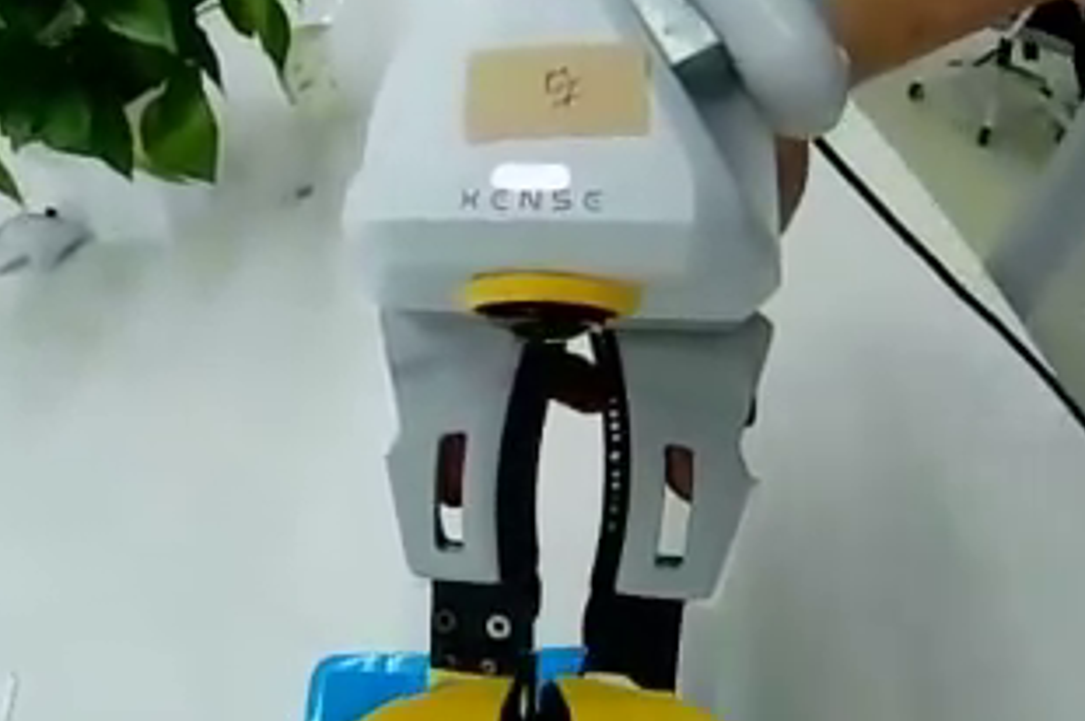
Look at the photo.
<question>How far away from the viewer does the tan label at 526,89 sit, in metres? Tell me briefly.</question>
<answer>Looking through the camera, the tan label at 526,89 is about 0.097 metres away.</answer>
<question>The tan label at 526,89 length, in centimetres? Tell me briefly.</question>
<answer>The longest measurement of the tan label at 526,89 is around 2.5 centimetres.</answer>
